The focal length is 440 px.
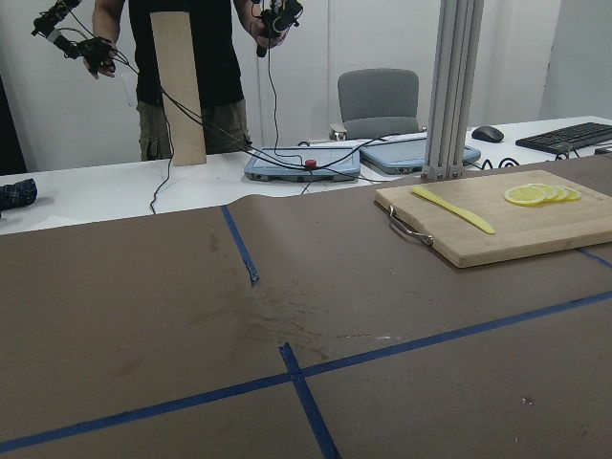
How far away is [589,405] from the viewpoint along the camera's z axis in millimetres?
336

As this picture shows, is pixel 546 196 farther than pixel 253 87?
No

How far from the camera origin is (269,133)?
2.67 m

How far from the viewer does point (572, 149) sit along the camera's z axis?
1.33 meters

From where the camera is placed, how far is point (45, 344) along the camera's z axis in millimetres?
412

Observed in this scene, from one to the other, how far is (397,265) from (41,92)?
227.6 cm

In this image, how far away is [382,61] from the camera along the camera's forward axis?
272.8 cm

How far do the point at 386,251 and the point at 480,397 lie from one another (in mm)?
244

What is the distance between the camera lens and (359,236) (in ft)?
1.98

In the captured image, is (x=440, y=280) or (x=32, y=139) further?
(x=32, y=139)

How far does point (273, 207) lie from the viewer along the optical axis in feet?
2.29

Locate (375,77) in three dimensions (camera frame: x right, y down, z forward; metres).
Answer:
(0.359, -0.805, 2.322)

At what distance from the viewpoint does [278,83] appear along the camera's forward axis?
2566mm

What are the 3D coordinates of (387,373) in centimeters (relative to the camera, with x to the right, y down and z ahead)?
(6.8, 11.8, 37.2)

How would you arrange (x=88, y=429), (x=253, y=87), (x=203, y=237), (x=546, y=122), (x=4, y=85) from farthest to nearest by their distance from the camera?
(x=253, y=87) → (x=4, y=85) → (x=546, y=122) → (x=203, y=237) → (x=88, y=429)

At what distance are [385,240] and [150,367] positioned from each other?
335 mm

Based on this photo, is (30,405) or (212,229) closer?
(30,405)

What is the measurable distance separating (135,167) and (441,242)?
988 millimetres

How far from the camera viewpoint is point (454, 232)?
0.57 metres

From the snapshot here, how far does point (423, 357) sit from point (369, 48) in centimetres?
259.5

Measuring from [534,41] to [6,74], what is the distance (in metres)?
2.65

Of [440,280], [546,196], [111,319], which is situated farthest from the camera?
[546,196]

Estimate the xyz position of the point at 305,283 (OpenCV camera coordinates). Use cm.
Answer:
(-0.1, 5.8, 50.1)
